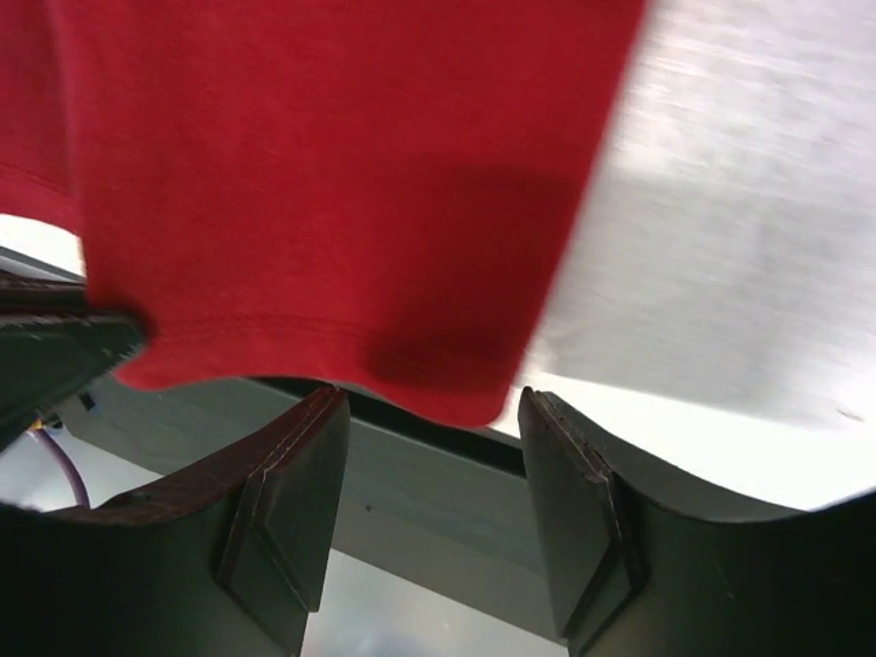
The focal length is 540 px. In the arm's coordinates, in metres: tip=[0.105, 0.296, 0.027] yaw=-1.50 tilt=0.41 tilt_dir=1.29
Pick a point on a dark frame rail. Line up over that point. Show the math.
Dark frame rail: pixel (412, 479)
Where the gripper would land: (435, 374)
Gap right in the image ≈ -0.016 m
Gap up in the image ≈ -0.090 m
Image right, in the arm's axes = (cos(yaw), sin(yaw)) = (cos(-1.50), sin(-1.50)) = (0.071, -0.997)
Image up, in the arm's axes = (-sin(yaw), cos(yaw)) = (0.997, 0.071)
Move = gap right × image right + gap up × image up = -0.016 × (0.071, -0.997) + (-0.090) × (0.997, 0.071) = (-0.091, 0.010) m
Target = tip + move = (0.105, 0.296) + (-0.091, 0.010) = (0.014, 0.306) m
Distance to move = √((-0.091)² + 0.010²) = 0.092 m
Lined up already (within 0.02 m)? 0.092 ≥ 0.02, so no
